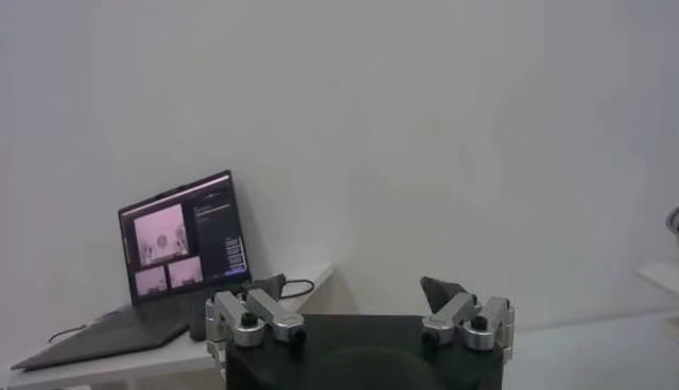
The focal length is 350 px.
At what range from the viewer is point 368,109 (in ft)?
2.32

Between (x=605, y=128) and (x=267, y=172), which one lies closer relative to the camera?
(x=605, y=128)

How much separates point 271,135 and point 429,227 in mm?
399

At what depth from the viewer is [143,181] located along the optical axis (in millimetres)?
920

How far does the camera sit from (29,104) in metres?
1.03

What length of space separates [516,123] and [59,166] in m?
1.21

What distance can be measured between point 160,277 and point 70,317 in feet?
1.43

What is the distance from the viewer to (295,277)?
0.72 metres

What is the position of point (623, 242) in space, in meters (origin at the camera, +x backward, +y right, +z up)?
(-0.578, 0.472, -0.076)

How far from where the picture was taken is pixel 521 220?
0.63m

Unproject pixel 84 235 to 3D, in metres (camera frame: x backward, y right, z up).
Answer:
(-1.004, -0.747, -0.114)

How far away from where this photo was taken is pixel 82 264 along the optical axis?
101.4 cm

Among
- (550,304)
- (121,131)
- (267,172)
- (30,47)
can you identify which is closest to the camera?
(550,304)

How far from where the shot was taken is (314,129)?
750mm

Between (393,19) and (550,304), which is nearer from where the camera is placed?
(550,304)

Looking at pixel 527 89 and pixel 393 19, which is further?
pixel 393 19

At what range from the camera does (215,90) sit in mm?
827

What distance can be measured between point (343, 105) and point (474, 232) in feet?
1.19

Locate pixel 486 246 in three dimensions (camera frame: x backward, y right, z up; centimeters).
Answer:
(-65.2, 27.2, -9.3)

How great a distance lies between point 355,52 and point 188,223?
0.55 meters

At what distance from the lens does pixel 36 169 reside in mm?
1045

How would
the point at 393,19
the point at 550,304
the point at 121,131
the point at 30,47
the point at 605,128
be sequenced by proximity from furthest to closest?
the point at 30,47 → the point at 121,131 → the point at 393,19 → the point at 550,304 → the point at 605,128

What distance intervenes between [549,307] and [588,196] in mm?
209
